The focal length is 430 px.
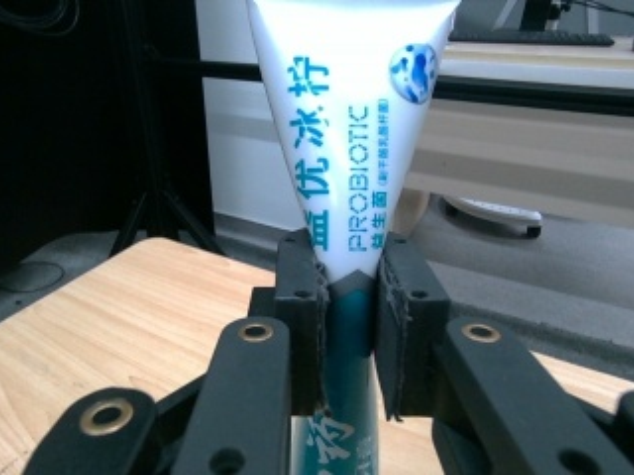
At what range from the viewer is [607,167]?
112.4cm

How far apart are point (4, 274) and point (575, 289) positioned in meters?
1.878

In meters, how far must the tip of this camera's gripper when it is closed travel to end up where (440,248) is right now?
1.660

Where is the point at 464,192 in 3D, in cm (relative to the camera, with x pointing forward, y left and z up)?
(133.5, -45.2, 13.7)

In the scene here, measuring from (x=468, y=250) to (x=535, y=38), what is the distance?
2.489 feet

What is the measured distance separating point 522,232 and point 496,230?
0.103 meters

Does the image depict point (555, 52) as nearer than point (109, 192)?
Yes

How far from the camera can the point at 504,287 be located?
148.2 centimetres

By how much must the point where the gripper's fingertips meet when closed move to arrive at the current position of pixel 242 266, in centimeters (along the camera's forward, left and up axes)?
(37.0, 8.9, -2.6)

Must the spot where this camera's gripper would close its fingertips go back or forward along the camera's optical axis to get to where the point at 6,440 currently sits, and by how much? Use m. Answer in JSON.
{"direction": "forward", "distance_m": 0.179}

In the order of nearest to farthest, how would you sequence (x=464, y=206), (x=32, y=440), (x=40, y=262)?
(x=32, y=440)
(x=40, y=262)
(x=464, y=206)

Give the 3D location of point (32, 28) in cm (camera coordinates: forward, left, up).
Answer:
(110.5, 75.1, 55.2)

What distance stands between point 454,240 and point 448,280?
0.286m

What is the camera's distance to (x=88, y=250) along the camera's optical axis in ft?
5.573

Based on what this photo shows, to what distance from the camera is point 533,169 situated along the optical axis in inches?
47.51

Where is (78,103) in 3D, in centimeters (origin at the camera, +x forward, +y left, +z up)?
(131.2, 74.4, 41.7)

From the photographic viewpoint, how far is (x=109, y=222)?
1.562m

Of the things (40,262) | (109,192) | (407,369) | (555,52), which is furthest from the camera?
(40,262)

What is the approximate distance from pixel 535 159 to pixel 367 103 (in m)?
1.275

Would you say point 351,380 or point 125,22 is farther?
point 125,22

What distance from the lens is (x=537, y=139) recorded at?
1168mm

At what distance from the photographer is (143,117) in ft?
4.304

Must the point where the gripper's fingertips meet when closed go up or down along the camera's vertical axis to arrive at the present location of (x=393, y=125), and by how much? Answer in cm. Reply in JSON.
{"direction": "up", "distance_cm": 2.8}

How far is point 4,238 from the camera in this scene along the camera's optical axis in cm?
129.2

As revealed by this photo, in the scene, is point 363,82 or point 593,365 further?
point 593,365

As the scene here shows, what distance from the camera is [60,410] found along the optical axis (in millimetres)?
313

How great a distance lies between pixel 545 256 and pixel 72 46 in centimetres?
176.1
